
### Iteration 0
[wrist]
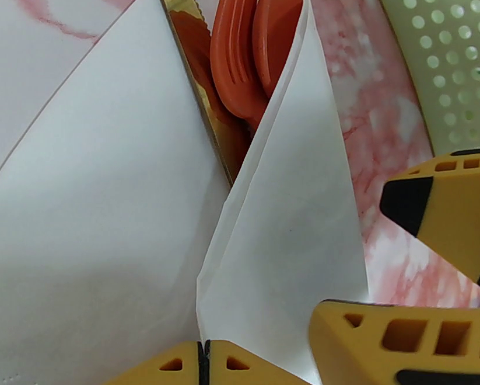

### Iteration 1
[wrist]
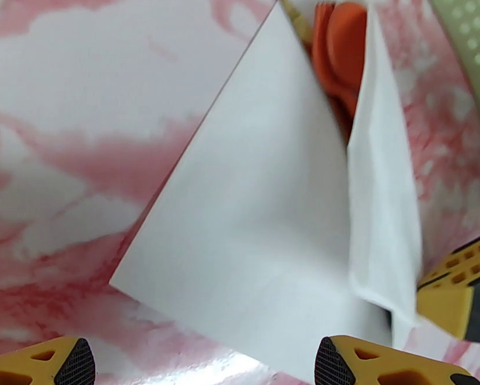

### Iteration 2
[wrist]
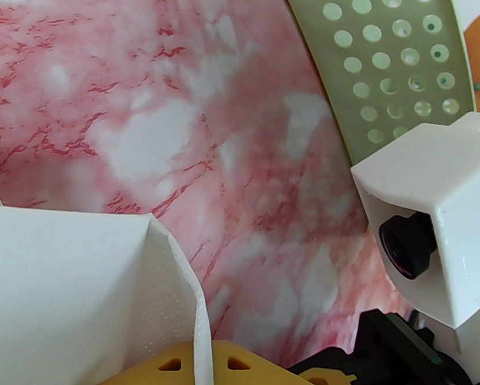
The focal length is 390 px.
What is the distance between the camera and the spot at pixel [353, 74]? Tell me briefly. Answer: It's roughly 19.0 cm from the lens.
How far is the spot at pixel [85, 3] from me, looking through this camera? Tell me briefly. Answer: It's about 8.7 cm away.
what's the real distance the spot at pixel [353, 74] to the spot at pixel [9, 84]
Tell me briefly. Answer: Close to 16.4 cm.
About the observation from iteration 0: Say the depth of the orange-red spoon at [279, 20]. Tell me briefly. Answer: 11.2 cm.
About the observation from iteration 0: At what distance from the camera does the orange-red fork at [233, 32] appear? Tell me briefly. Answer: 10.7 cm.
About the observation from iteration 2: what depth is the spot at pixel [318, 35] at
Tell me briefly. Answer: That's 18.3 cm.
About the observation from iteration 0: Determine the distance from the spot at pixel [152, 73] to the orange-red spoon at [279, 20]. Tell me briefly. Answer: I get 4.3 cm.
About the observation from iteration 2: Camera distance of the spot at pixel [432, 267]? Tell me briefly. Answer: 8.4 cm.
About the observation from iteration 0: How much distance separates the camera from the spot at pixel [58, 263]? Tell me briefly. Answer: The spot at pixel [58, 263] sits about 7.7 cm away.
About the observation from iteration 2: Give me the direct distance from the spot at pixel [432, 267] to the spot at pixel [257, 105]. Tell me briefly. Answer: About 9.5 cm.
